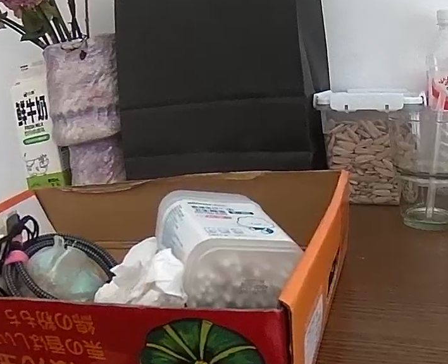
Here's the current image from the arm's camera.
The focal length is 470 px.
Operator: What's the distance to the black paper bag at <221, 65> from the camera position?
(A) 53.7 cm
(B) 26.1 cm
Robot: A
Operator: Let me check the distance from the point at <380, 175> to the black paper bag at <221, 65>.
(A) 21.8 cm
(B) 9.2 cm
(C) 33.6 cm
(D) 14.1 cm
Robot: A
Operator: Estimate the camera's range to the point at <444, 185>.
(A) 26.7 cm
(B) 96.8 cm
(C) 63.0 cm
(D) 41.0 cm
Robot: D
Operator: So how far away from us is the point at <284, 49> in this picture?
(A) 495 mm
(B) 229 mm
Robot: A
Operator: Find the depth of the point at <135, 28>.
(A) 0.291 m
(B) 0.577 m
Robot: B
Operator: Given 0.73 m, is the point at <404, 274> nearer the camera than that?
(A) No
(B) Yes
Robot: B
